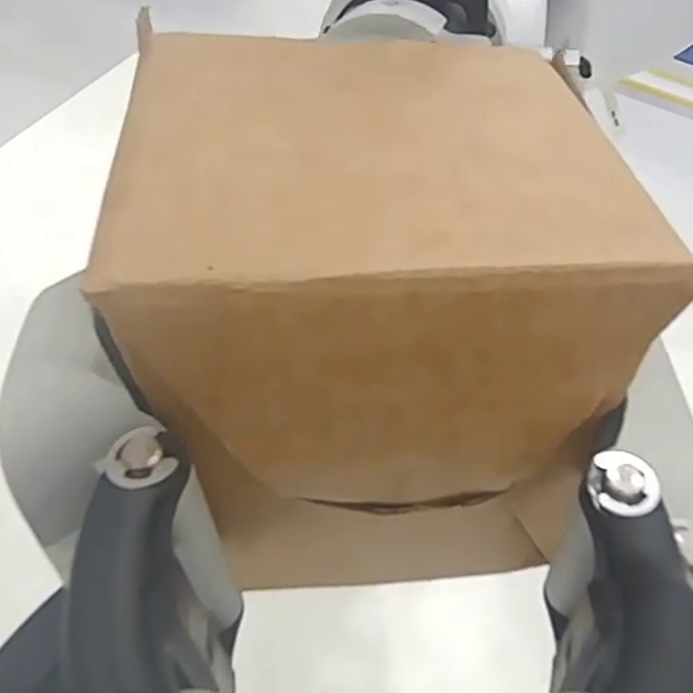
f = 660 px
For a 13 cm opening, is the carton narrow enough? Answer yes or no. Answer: yes
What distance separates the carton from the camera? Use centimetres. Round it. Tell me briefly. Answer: Depth: 9 cm.
